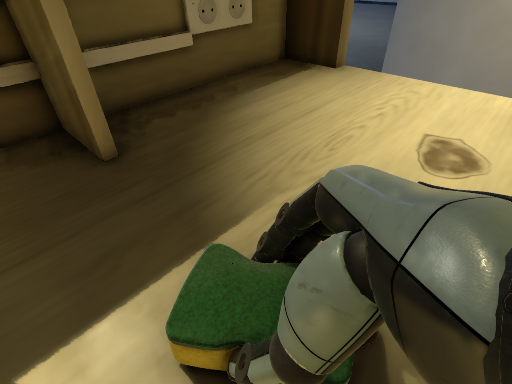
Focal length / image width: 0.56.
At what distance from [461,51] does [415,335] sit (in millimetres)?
1719

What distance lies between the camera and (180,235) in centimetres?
24.5

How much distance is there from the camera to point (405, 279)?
6.3 centimetres

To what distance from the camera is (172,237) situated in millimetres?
243

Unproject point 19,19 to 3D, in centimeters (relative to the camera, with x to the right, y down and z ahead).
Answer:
(-24.9, -18.2, 31.1)

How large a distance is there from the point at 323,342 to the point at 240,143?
300 mm

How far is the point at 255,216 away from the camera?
26.1 centimetres

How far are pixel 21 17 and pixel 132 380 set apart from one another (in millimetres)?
360

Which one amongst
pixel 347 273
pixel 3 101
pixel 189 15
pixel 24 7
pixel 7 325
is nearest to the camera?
pixel 347 273

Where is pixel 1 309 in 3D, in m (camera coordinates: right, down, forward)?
(-0.168, 0.078, 0.195)

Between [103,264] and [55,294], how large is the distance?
0.034m

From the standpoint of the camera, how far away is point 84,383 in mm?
160

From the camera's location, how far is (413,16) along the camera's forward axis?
1.420 meters

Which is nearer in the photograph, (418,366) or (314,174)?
(418,366)

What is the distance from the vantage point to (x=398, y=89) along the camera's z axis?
504 millimetres

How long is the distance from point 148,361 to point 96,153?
0.259 m

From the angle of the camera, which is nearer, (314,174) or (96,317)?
(96,317)

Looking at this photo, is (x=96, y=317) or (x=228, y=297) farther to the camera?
(x=96, y=317)

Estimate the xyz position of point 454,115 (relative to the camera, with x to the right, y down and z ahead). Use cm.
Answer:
(28.1, -10.8, 41.7)

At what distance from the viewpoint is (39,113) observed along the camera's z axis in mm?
384

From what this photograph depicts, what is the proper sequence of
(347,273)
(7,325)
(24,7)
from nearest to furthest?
(347,273)
(7,325)
(24,7)

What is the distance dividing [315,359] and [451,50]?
1.721m

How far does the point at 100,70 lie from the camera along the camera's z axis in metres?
0.415
